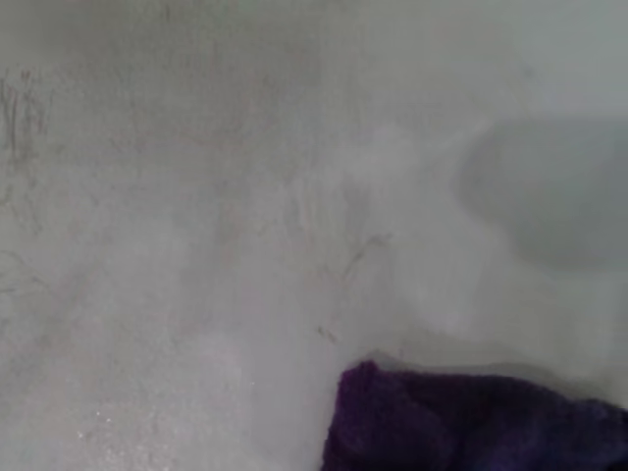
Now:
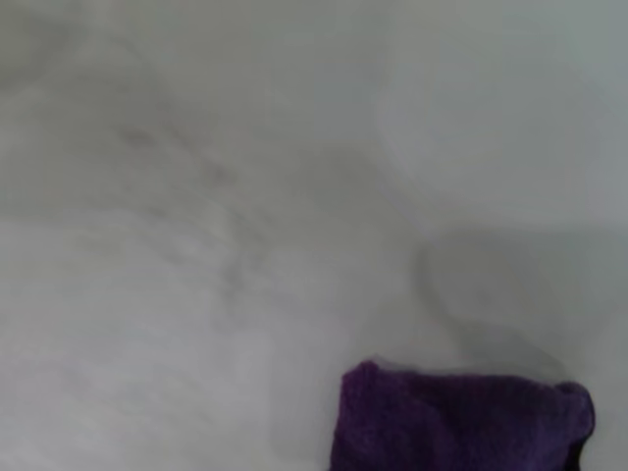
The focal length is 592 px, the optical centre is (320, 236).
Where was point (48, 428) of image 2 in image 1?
out of view
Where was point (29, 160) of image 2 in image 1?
out of view
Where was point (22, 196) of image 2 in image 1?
out of view
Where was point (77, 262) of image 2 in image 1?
out of view
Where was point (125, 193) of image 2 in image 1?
out of view
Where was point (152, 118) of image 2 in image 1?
out of view
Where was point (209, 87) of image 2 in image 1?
out of view
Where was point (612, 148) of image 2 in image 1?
out of view
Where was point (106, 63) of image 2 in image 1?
out of view
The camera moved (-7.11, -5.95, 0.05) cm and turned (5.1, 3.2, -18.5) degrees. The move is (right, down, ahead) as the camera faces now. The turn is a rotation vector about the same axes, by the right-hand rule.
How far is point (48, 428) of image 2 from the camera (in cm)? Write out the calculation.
In image 1: out of view, so can't triangulate
Depth by eye ≈ 19.7 cm
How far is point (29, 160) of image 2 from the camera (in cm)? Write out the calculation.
In image 1: out of view, so can't triangulate
Depth by eye ≈ 20.7 cm
